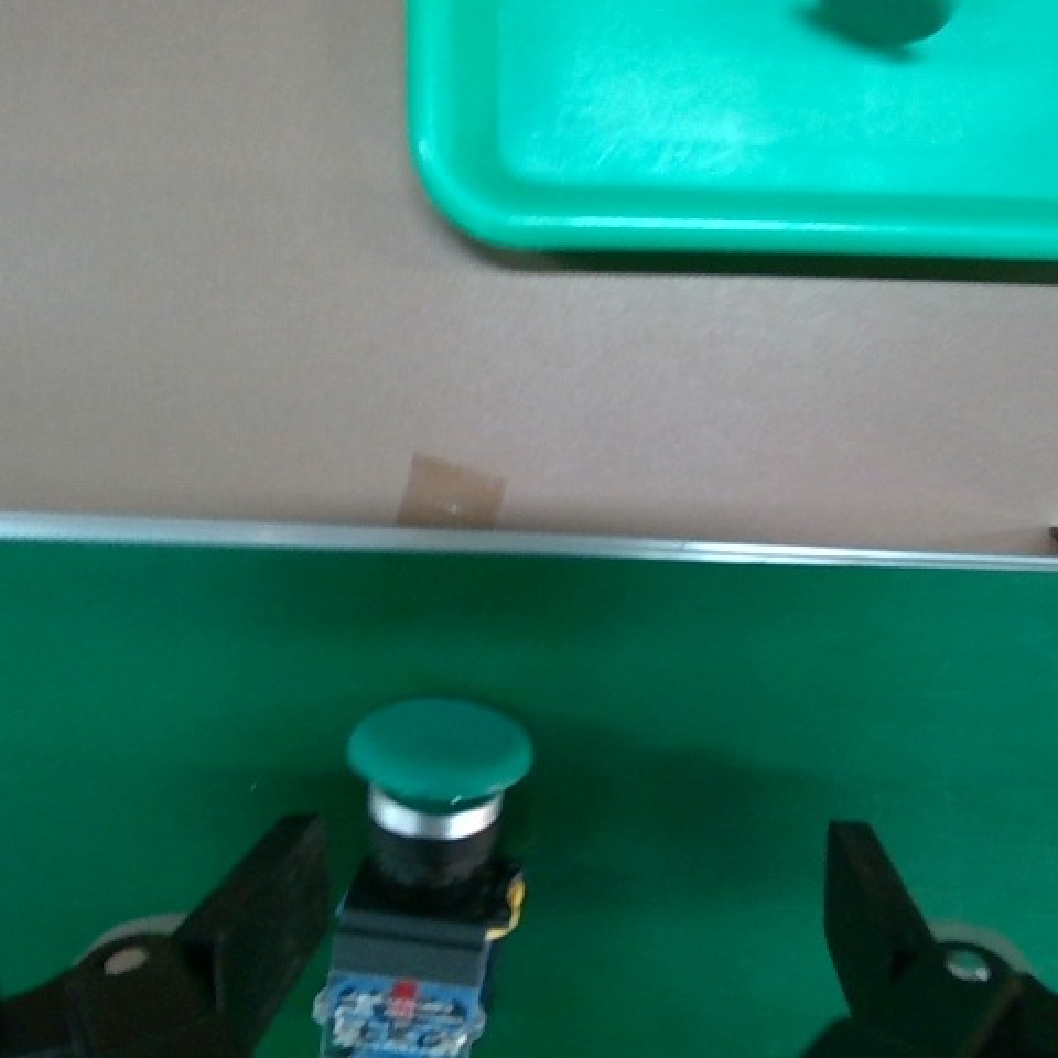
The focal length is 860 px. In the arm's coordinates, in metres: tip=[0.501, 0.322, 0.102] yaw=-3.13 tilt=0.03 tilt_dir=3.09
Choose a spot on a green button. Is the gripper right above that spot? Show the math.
Green button: at (439, 761)
Where the gripper would land: (588, 764)
Gap right in the image ≈ -0.032 m
Gap up in the image ≈ 0.007 m
Image right, in the arm's axes = (cos(yaw), sin(yaw)) = (cos(-3.13), sin(-3.13)) = (-1.000, -0.012)
Image up, in the arm's axes = (-sin(yaw), cos(yaw)) = (0.012, -1.000)
Move = gap right · image right + gap up · image up = -0.032 · (-1.000, -0.012) + 0.007 · (0.012, -1.000) = (0.032, -0.007) m
New position = tip + move = (0.501, 0.322) + (0.032, -0.007) = (0.533, 0.315) m
Distance to move = √(0.032² + (-0.007)²) = 0.033 m
Lined up (within 0.02 m)? 0.033 ≥ 0.02, so no
